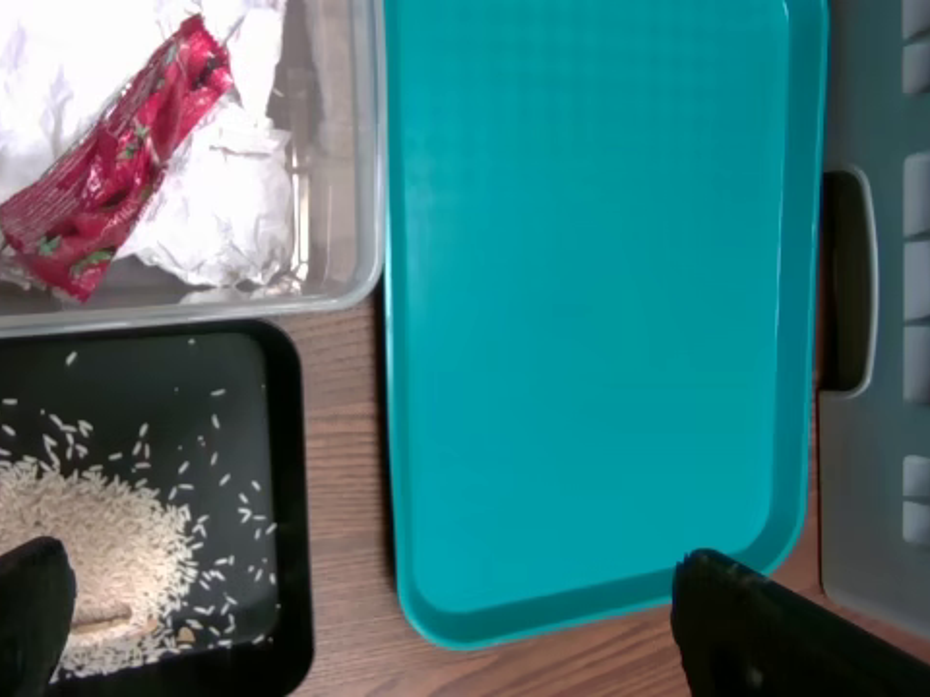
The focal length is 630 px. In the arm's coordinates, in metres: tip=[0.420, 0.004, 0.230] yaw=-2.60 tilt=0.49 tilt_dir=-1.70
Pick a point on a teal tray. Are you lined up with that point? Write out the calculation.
Teal tray: at (603, 136)
Going straight down, the gripper lands at: (226, 380)
Error right in the picture ≈ 0.219 m
Error up in the picture ≈ 0.140 m
Picture right, in the arm's axes = (cos(yaw), sin(yaw)) = (cos(-2.60), sin(-2.60)) = (-0.857, -0.516)
Picture up, in the arm's axes = (-sin(yaw), cos(yaw)) = (0.516, -0.857)
Move = error right · picture right + error up · picture up = 0.219 · (-0.857, -0.516) + 0.140 · (0.516, -0.857) = (-0.115, -0.233) m
New position = tip + move = (0.420, 0.004) + (-0.115, -0.233) = (0.305, -0.229) m
Distance to move = √((-0.115)² + (-0.233)²) = 0.260 m
Lined up (within 0.02 m)? 0.260 ≥ 0.02, so no
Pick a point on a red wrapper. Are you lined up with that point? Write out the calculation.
Red wrapper: at (66, 219)
Going straight down, the gripper lands at: (226, 380)
Error right in the picture ≈ -0.064 m
Error up in the picture ≈ 0.071 m
Picture right, in the arm's axes = (cos(yaw), sin(yaw)) = (cos(-2.60), sin(-2.60)) = (-0.857, -0.516)
Picture up, in the arm's axes = (-sin(yaw), cos(yaw)) = (0.516, -0.857)
Move = error right · picture right + error up · picture up = -0.064 · (-0.857, -0.516) + 0.071 · (0.516, -0.857) = (0.091, -0.028) m
New position = tip + move = (0.420, 0.004) + (0.091, -0.028) = (0.511, -0.024) m
Distance to move = √(0.091² + (-0.028)²) = 0.095 m
Lined up (within 0.02 m)? 0.095 ≥ 0.02, so no
